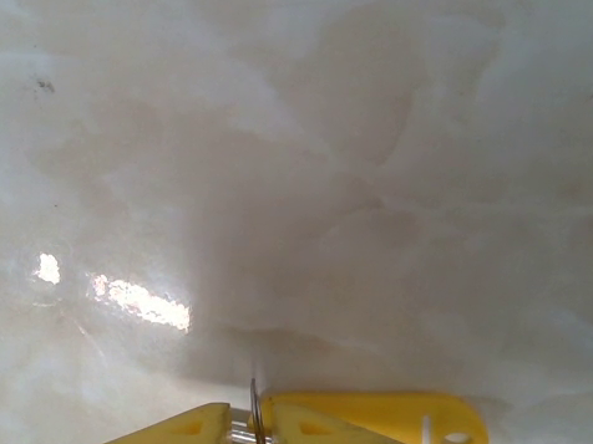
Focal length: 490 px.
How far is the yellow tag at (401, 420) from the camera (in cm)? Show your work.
Actual size ≈ 4.3 cm
Edges: (275, 395), (488, 437)
Size in the image = √((488 - 275)² + (437 - 395)²) = 217 px
Distance = focal length × actual size / size in the image = 490 × 4.3 / 217 = 9.7 cm
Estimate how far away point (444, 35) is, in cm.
7.9
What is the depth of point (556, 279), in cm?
8.8
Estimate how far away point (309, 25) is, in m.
0.08
